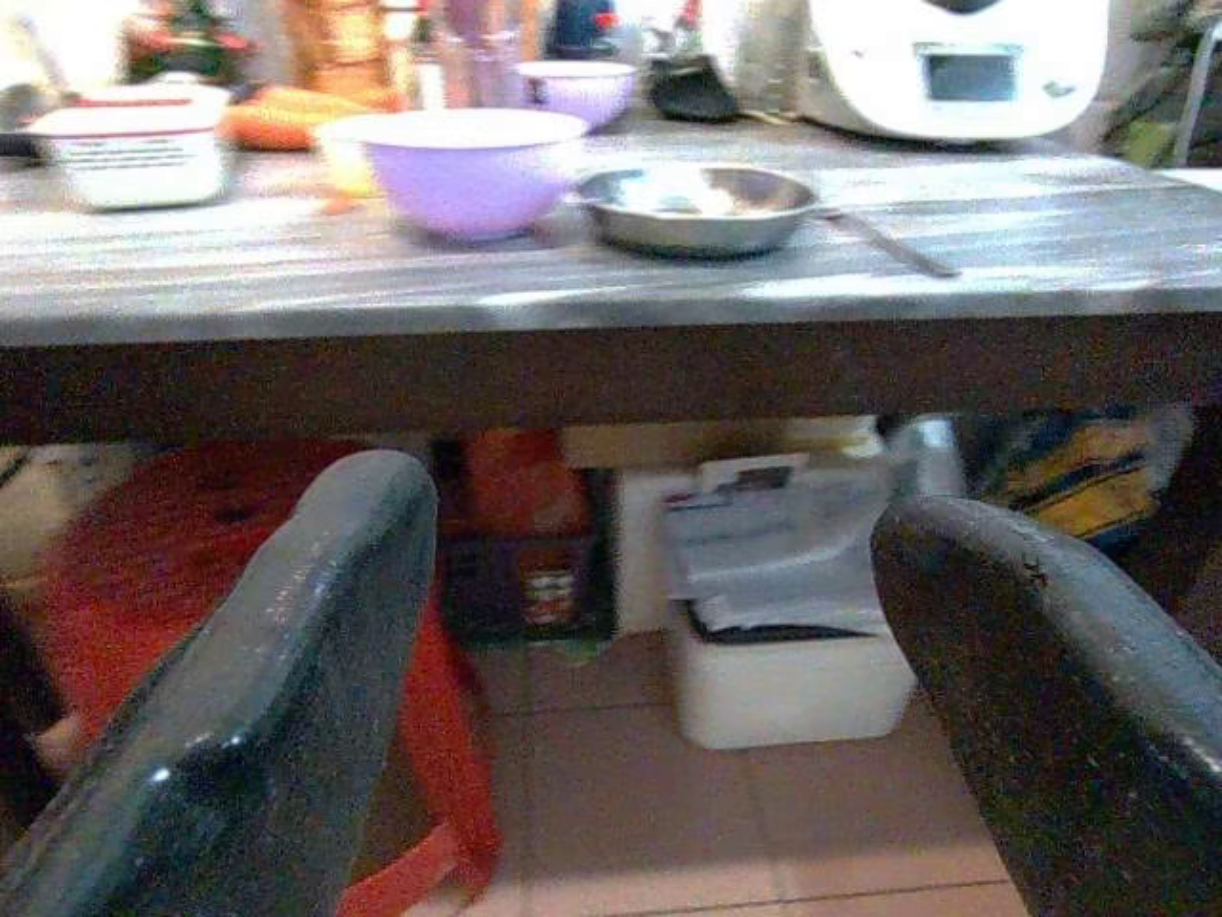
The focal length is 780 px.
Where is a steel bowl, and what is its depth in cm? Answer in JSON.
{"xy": [684, 224], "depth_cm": 43.3}
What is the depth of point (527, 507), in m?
1.081
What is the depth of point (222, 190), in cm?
61.0
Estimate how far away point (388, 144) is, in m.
0.434
